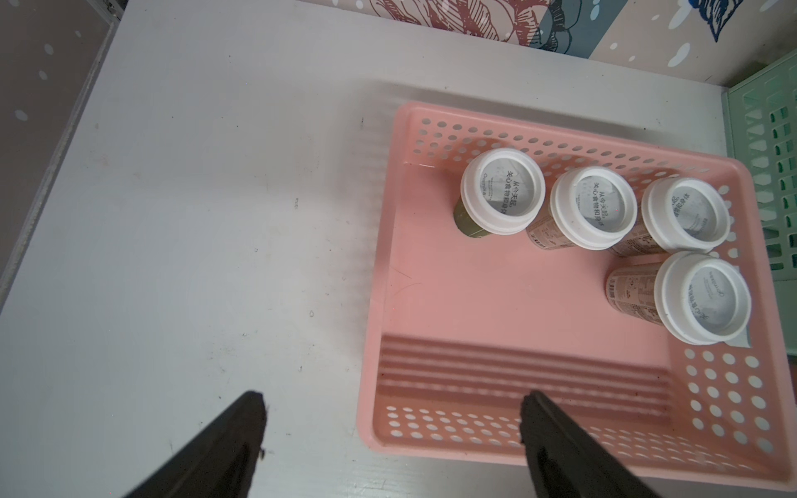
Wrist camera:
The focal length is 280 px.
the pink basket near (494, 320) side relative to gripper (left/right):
Right.
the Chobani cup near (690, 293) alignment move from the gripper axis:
0.251 metres to the right, 0.054 metres down.
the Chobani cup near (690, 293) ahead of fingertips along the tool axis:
0.130 metres.
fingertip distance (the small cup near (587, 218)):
0.239 metres.
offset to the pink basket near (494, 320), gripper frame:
0.105 metres to the right, 0.111 metres down, 0.164 metres forward.
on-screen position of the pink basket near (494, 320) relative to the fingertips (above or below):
Above.
